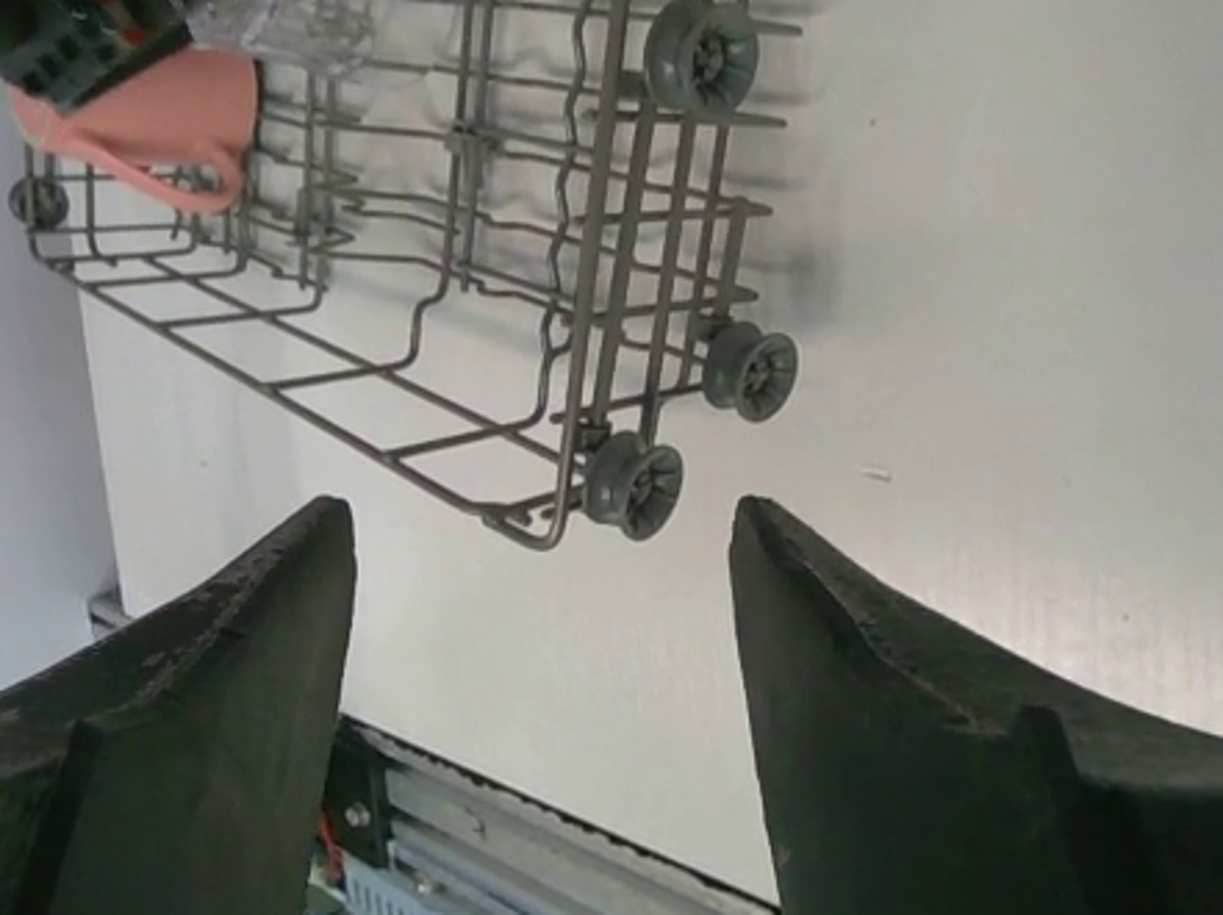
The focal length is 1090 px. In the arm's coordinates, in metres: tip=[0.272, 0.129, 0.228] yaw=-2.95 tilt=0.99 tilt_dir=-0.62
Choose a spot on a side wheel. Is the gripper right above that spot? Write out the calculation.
Side wheel: pixel (633, 492)
Where the gripper would land: (1117, 308)
Gap right in the picture ~ -0.095 m
Gap up in the picture ~ -0.055 m
Picture right, in the arm's axes = (cos(yaw), sin(yaw)) = (cos(-2.95), sin(-2.95)) = (-0.982, -0.190)
Picture up, in the arm's axes = (-sin(yaw), cos(yaw)) = (0.190, -0.982)
Move = gap right * picture right + gap up * picture up = -0.095 * (-0.982, -0.190) + (-0.055) * (0.190, -0.982) = (0.083, 0.072) m
Target = tip + move = (0.272, 0.129) + (0.083, 0.072) = (0.355, 0.201) m
Distance to move = sqrt(0.083**2 + 0.072**2) = 0.110 m
Lined up (within 0.02 m)? 0.110 >= 0.02, so no
